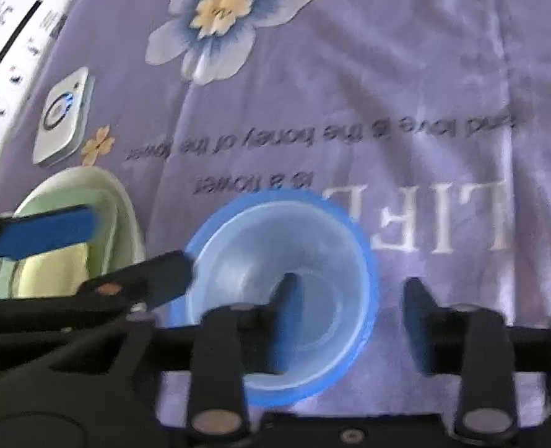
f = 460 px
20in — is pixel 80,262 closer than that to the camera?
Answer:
yes
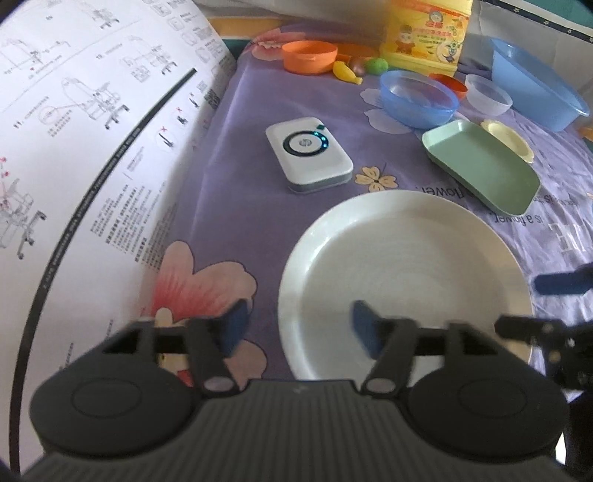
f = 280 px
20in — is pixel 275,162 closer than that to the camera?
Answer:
yes
